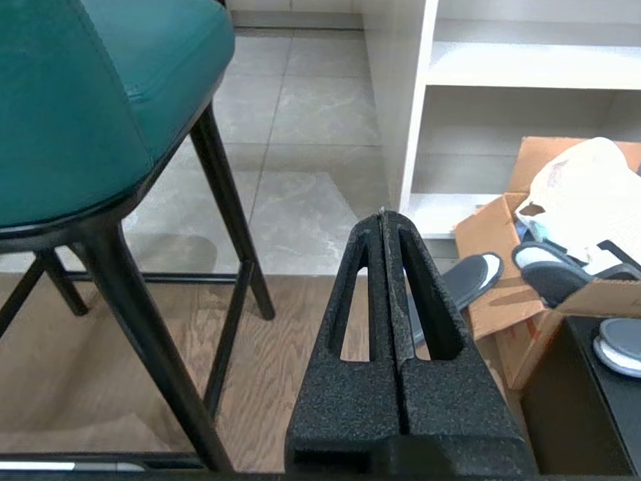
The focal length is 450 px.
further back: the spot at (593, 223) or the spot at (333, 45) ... The spot at (333, 45)
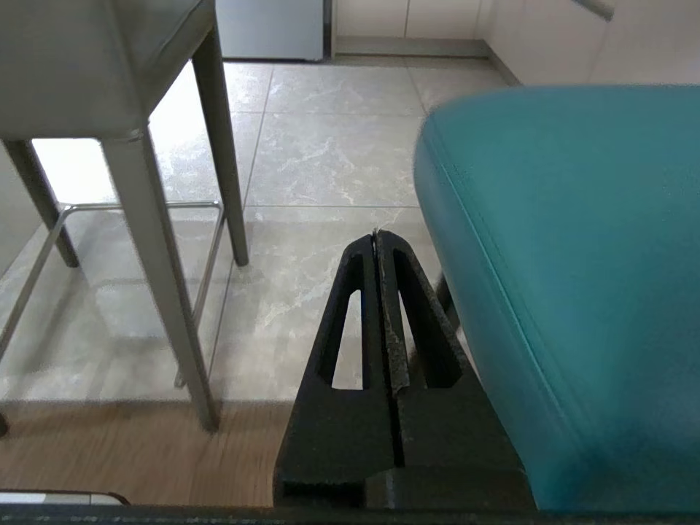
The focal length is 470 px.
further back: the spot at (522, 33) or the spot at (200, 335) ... The spot at (522, 33)
